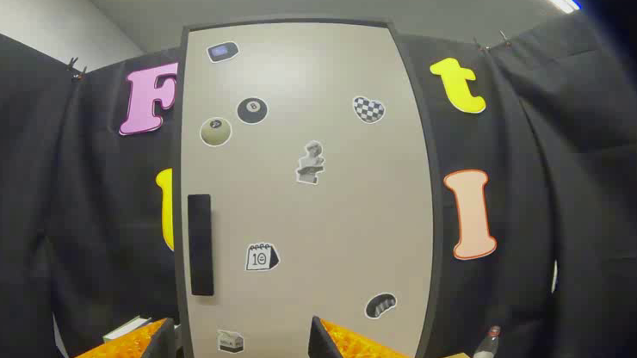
A straight line from pixel <157, 231> to the shoe cabinet @ <306, 219> would be 0.618 m long.
Pixel <388, 113> sits 0.404 m from the camera.
From where the picture was taken, the shoe cabinet @ <306, 219> is about 0.367 m away.
The picture puts pixel <157, 231> at a depth of 0.749 m.
